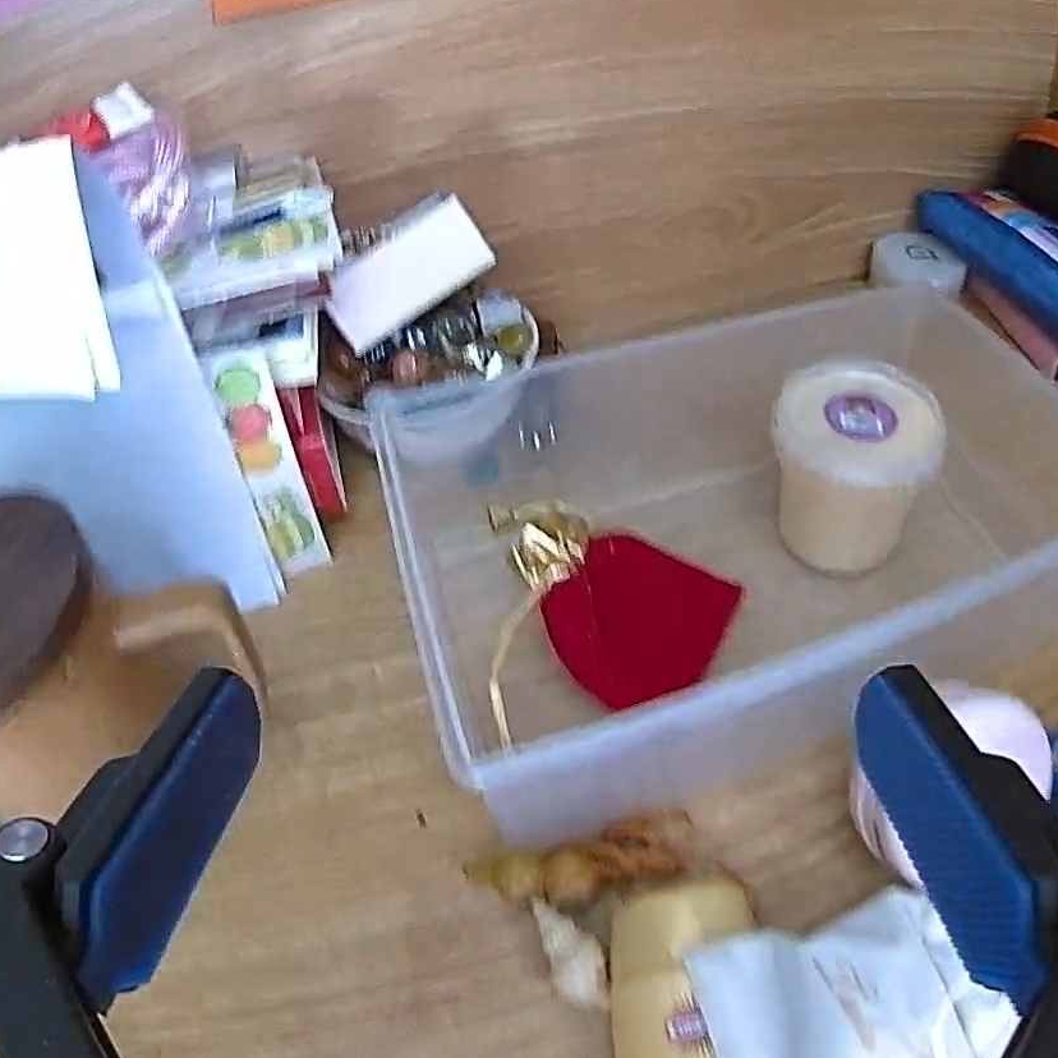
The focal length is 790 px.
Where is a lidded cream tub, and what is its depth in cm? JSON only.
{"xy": [855, 465], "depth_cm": 26.4}
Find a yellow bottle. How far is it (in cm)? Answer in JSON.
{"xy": [682, 1040], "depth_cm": 16.0}
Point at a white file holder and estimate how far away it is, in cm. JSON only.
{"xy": [76, 427], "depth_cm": 24.5}
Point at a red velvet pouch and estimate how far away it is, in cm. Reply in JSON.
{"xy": [644, 619], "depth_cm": 28.0}
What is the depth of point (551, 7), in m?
0.330
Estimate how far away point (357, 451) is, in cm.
38.7
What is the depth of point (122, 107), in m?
0.253
